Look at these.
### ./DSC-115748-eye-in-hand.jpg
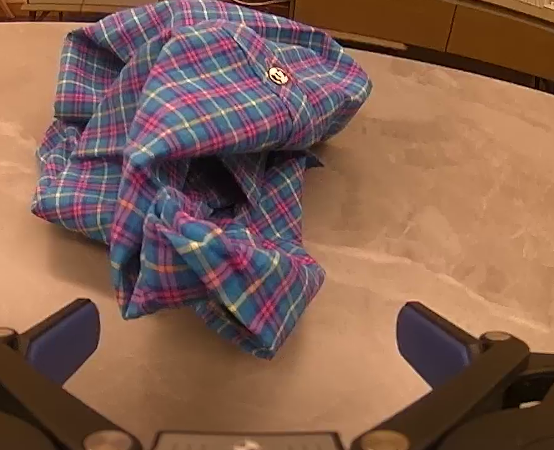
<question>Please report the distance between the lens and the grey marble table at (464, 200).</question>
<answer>353 mm</answer>
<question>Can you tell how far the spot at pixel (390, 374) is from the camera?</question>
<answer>244 mm</answer>
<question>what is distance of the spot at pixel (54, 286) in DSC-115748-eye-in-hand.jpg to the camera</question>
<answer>251 mm</answer>
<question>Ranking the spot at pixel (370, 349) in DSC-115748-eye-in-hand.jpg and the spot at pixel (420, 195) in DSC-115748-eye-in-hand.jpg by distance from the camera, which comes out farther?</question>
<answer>the spot at pixel (420, 195) in DSC-115748-eye-in-hand.jpg</answer>
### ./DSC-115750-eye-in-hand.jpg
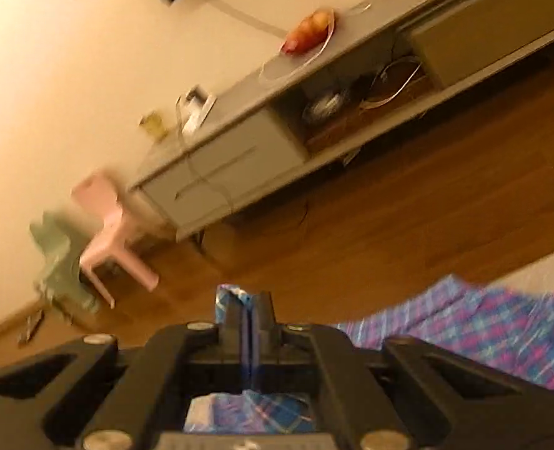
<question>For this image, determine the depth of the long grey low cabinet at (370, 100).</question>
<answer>1392 mm</answer>
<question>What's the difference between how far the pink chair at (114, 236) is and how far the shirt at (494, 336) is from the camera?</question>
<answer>1589 mm</answer>
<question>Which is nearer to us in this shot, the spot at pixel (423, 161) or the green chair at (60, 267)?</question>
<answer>the spot at pixel (423, 161)</answer>
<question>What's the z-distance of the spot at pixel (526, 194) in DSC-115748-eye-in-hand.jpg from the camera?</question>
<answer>354 mm</answer>
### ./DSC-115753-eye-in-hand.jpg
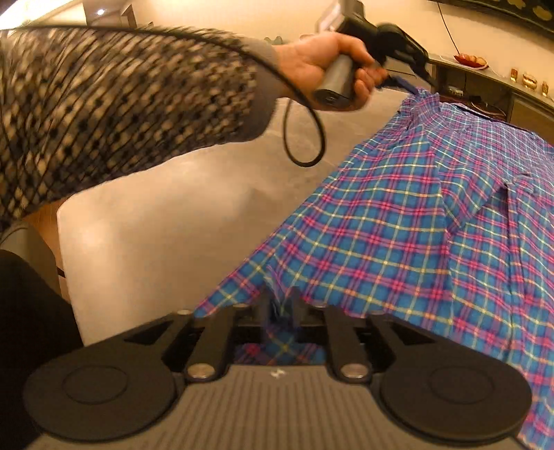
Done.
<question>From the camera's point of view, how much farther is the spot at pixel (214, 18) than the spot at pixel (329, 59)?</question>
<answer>1797 mm</answer>
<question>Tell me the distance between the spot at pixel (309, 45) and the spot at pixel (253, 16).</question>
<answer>2422 mm</answer>
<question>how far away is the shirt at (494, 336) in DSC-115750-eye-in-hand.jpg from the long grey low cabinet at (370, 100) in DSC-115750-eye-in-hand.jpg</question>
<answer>1149 mm</answer>
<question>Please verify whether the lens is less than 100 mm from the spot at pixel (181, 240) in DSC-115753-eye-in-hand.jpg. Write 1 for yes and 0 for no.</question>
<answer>0</answer>
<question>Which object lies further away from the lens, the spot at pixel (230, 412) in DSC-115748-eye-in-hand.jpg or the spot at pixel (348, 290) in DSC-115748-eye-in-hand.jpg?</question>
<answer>the spot at pixel (348, 290) in DSC-115748-eye-in-hand.jpg</answer>
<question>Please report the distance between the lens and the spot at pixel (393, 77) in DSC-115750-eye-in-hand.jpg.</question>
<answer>1389 mm</answer>
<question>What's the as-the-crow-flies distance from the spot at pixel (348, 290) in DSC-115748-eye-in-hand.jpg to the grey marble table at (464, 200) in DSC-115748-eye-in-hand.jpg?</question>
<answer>140 mm</answer>
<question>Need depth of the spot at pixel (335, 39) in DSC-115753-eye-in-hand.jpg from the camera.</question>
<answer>219 mm</answer>
